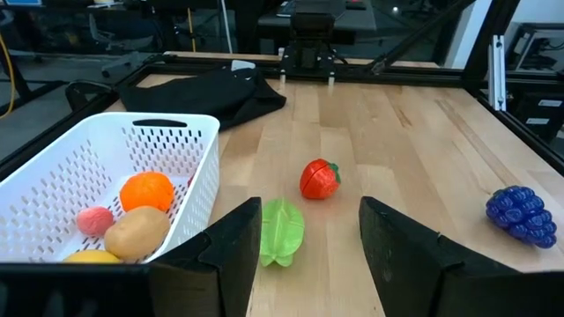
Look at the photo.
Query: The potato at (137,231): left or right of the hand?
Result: left
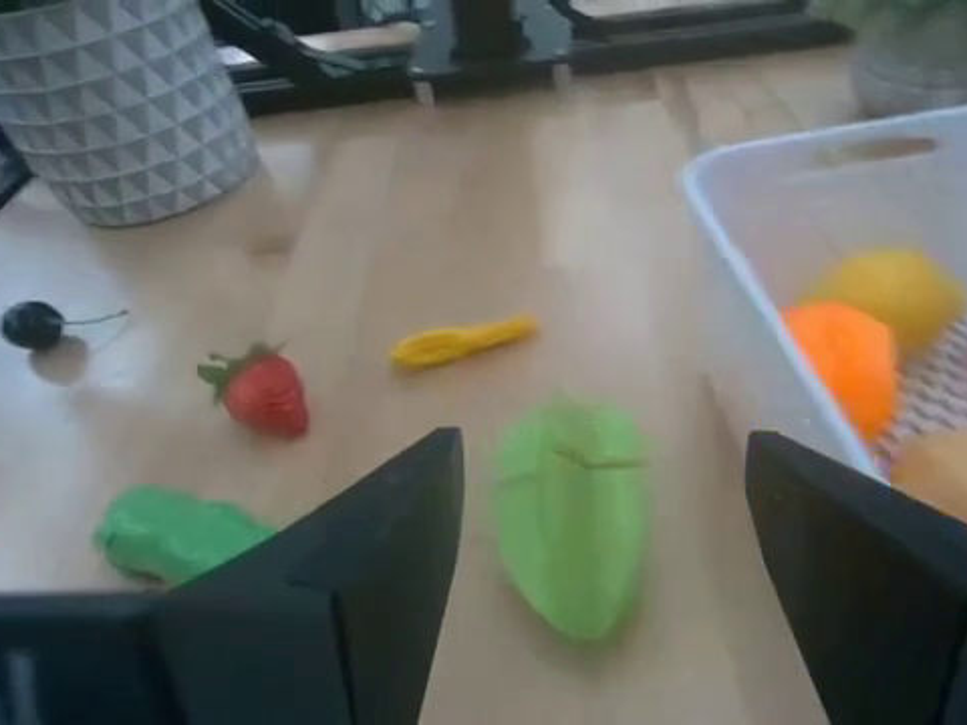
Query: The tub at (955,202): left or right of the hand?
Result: right
